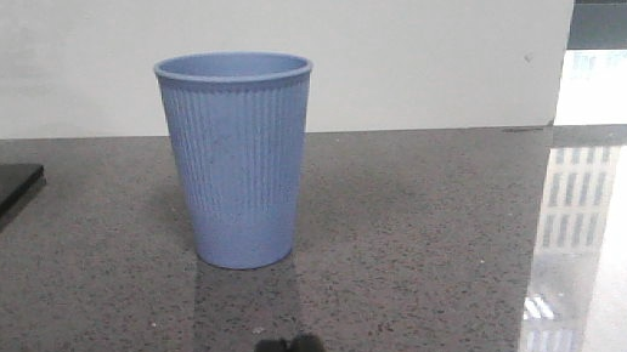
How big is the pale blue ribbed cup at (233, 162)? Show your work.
Physical span ≈ 12.4 cm
Opposite edges: (233, 52), (233, 267)
Span in the image = 267 - 52 = 215 px
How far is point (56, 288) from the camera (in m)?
0.317
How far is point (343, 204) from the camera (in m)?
0.421
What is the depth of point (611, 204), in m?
0.419
